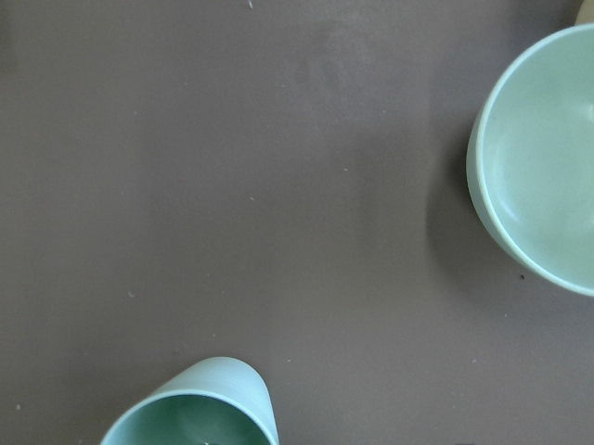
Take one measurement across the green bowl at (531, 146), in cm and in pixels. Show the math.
Actual size ≈ 10.7 cm
Opposite edges: (530, 47), (530, 269)
Size in pixels = 269 - 47 = 222 px
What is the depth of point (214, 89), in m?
0.26
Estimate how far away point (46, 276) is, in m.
0.26
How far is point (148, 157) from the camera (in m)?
0.26
